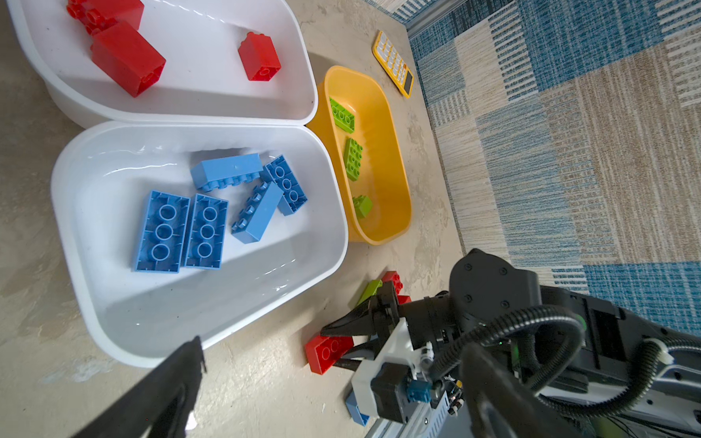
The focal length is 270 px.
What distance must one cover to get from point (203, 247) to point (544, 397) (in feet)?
1.041

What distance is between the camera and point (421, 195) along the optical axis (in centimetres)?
65.4

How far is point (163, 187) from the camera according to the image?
0.771ft

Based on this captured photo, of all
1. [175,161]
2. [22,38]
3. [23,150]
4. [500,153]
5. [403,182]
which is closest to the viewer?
[22,38]

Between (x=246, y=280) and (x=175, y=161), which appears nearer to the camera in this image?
(x=175, y=161)

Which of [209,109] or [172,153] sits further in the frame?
[209,109]

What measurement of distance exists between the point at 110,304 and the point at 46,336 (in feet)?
0.122

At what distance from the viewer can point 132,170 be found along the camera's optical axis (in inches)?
8.58

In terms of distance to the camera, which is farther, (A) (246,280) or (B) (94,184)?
(A) (246,280)

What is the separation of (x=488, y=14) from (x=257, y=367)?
86.7 cm

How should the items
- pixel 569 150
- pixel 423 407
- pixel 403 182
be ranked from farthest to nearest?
pixel 569 150
pixel 423 407
pixel 403 182

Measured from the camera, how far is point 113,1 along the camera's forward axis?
199mm

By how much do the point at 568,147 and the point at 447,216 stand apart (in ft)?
0.990

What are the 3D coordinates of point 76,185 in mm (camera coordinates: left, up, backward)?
(197, 22, -175)

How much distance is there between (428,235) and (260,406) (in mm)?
482

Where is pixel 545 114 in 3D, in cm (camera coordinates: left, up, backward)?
(-46.0, 23.3, -65.5)

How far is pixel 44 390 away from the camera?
6.71 inches

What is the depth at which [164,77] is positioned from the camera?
0.247 metres

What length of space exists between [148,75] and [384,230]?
360 mm

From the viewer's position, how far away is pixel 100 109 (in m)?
0.158

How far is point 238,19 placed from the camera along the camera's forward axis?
31.0 cm

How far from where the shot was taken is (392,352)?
9.83 inches

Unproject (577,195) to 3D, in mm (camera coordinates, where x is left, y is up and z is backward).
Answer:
(-525, 52, -655)
